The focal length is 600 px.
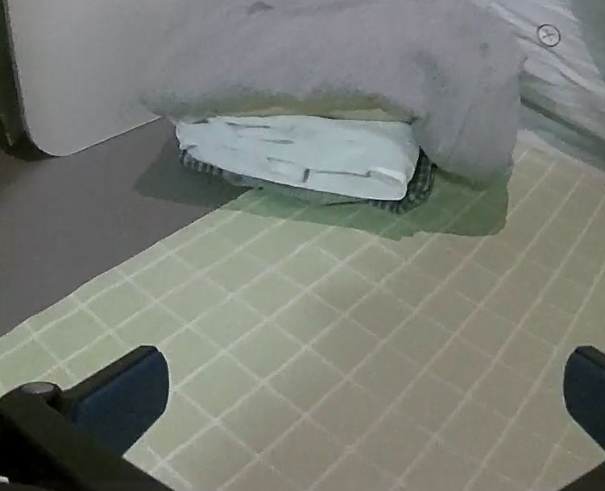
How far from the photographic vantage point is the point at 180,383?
40.3cm

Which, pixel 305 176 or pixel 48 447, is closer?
pixel 48 447

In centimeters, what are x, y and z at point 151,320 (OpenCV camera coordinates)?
(-11.4, 5.7, 44.4)

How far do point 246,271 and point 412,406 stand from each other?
0.580 ft

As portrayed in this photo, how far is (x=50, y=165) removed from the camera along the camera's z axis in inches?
23.47

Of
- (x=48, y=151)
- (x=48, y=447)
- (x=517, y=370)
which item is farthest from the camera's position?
(x=48, y=151)

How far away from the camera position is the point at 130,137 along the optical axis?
0.657 metres

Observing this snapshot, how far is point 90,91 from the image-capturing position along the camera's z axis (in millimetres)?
624

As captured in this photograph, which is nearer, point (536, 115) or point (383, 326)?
point (383, 326)

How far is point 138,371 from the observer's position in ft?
0.415

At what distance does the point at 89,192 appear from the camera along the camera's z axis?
22.36 inches

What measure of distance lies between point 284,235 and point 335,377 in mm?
158

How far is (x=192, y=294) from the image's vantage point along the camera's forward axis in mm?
471

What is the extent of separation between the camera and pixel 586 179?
667 mm

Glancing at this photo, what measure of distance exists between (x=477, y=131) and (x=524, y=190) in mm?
158

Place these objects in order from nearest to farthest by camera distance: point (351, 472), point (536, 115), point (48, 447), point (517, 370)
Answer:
point (48, 447) < point (351, 472) < point (517, 370) < point (536, 115)

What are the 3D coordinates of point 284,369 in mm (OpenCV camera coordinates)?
(-13, 87, 422)

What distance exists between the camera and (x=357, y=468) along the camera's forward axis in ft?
1.189

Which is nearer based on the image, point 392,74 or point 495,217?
point 392,74

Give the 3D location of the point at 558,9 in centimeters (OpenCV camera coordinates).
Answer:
(29.7, -27.7, 62.4)

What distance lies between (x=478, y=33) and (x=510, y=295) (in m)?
0.264

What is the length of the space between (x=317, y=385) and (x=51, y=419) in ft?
1.098

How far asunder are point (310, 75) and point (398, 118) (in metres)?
0.084
